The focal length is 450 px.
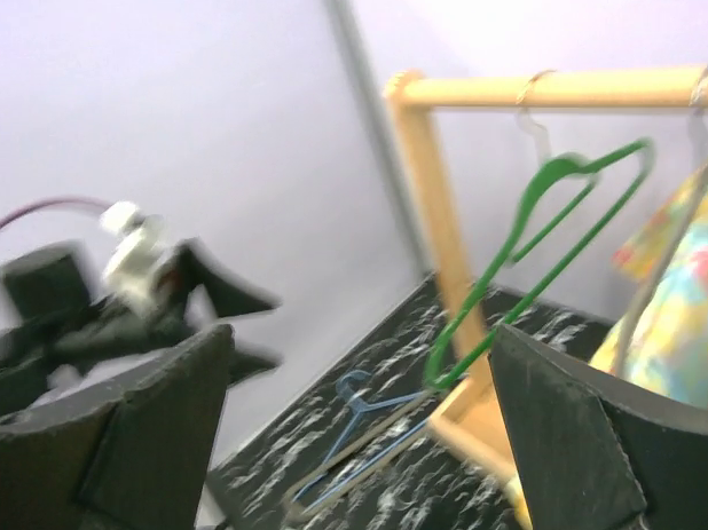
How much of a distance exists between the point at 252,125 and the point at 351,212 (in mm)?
292

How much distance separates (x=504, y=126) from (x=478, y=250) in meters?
0.328

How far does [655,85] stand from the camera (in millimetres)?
301

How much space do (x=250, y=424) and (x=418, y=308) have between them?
0.456 m

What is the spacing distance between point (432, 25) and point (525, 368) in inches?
30.24

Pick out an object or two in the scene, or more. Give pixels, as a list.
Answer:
- green hanger (558, 269)

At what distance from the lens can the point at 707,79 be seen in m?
0.278

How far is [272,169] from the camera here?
0.868m

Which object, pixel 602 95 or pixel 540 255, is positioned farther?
pixel 540 255

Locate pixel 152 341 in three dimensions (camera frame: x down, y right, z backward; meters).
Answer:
(0.070, -0.182, -0.406)

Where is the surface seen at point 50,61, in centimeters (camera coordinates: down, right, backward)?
(-28.6, -42.5, -63.7)

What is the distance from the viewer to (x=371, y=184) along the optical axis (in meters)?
1.026

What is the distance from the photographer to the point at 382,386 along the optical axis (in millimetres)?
911

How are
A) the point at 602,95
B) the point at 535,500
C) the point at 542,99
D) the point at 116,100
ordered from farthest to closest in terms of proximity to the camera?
the point at 116,100 → the point at 542,99 → the point at 602,95 → the point at 535,500

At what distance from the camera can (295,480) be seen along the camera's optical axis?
806 millimetres

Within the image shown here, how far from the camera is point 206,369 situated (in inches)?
4.84

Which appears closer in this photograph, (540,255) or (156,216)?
(156,216)

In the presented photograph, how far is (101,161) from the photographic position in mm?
697
